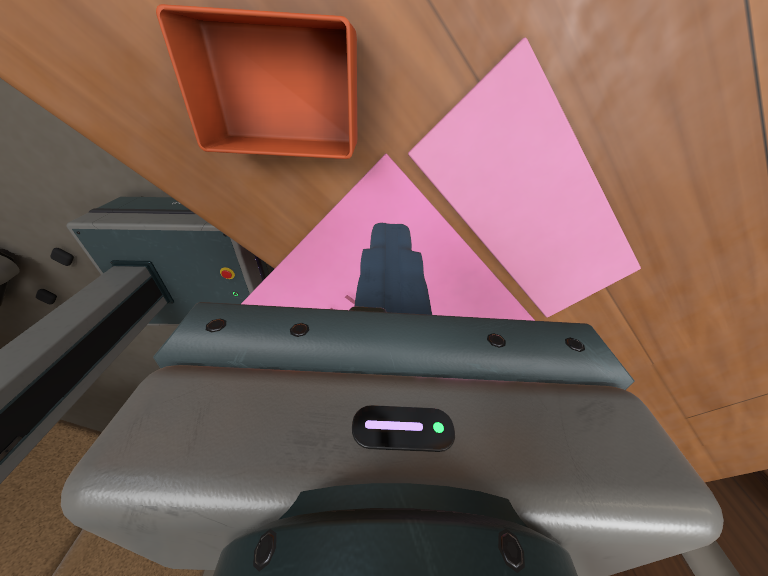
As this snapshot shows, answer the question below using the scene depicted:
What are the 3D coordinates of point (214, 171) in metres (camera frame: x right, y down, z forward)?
(-0.181, -0.125, 0.305)

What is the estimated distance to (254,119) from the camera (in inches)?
10.72

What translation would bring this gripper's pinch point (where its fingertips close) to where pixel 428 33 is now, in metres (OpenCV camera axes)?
(0.034, -0.184, 0.075)

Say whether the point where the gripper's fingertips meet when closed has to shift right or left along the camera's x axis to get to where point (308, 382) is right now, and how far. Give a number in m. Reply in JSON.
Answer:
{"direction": "left", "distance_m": 0.019}

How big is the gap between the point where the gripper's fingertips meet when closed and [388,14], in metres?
0.205

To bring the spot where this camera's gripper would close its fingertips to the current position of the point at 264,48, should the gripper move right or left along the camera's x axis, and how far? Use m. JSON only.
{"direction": "left", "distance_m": 0.104}

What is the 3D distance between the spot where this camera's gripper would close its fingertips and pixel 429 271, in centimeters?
22.6

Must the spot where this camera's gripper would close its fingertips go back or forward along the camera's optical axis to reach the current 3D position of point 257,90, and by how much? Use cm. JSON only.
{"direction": "forward", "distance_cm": 9.7}

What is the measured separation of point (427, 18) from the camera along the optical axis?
0.758 ft

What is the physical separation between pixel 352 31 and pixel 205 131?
0.145 m

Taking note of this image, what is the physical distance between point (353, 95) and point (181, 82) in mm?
128

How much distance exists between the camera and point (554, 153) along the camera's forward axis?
28.8cm

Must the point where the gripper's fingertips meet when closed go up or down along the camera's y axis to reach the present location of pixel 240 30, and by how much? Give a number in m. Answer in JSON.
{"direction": "up", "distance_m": 0.184}

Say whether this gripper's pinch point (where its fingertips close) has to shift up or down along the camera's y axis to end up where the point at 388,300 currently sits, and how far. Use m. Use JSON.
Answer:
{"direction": "down", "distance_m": 0.032}

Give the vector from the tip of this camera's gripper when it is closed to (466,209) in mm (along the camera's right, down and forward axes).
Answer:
(91, -62, 163)

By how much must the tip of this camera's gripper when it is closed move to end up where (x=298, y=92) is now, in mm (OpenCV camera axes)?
(-81, -150, 98)

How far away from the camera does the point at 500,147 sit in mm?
285

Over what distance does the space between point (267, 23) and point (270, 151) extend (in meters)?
0.094

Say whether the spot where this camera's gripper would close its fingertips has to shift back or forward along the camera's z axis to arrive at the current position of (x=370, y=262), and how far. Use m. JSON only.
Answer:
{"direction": "back", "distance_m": 0.040}

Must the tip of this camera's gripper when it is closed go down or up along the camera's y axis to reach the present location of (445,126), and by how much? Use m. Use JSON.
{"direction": "up", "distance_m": 0.128}
